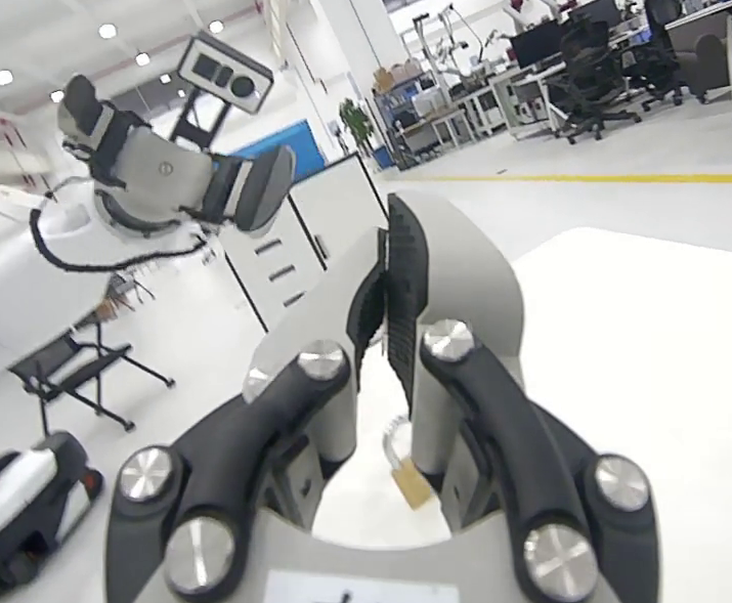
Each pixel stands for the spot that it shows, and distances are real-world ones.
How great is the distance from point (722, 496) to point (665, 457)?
4.0 cm

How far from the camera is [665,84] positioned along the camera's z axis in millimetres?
3790

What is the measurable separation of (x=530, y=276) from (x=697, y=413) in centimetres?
29.5

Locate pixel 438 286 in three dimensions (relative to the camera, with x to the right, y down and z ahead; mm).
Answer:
(14, -4, 98)

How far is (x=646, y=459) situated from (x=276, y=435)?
0.987 ft

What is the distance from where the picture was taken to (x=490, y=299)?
95mm

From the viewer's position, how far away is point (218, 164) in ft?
1.004

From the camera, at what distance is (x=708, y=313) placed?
1.263 ft

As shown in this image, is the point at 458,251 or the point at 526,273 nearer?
the point at 458,251

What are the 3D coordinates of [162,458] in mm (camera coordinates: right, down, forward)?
(-30, 23, 75)

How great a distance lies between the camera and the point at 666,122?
3426 mm

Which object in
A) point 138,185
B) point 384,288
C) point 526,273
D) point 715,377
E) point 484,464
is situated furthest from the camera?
point 526,273

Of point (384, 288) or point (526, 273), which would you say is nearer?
point (384, 288)

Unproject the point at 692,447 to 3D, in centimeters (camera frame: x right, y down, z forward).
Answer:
(19.0, 8.5, 29.7)

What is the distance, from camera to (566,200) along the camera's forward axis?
2.981 metres

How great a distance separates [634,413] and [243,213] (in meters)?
0.290

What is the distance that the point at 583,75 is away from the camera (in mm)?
3943

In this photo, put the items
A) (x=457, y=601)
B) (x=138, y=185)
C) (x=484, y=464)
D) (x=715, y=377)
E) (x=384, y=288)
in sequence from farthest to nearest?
(x=715, y=377) → (x=138, y=185) → (x=384, y=288) → (x=484, y=464) → (x=457, y=601)

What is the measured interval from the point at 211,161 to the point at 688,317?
1.257 ft

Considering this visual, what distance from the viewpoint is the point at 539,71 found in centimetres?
432.4

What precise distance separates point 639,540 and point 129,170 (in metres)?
0.305

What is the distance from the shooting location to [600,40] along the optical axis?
387.6cm

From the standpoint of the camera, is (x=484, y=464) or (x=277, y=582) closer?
(x=277, y=582)
